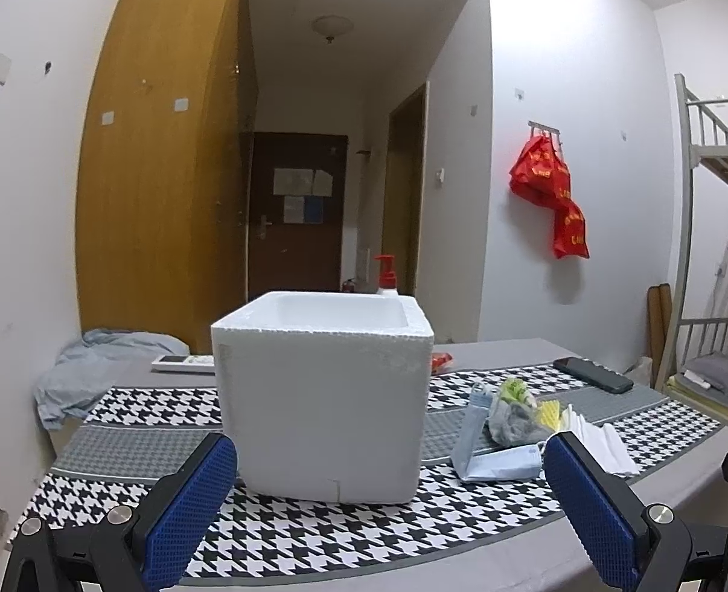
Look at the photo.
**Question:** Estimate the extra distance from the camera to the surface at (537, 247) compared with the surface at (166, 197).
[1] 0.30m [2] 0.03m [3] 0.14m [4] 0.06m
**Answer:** [1]

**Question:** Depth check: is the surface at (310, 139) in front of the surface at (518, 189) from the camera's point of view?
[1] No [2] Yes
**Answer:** [1]

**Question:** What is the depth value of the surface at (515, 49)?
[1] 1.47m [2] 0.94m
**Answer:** [1]

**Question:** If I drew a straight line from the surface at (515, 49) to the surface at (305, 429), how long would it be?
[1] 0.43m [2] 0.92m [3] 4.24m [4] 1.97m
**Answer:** [4]

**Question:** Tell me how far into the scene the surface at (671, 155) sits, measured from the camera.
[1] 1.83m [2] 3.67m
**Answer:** [1]

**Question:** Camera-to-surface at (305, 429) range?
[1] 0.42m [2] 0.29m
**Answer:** [2]

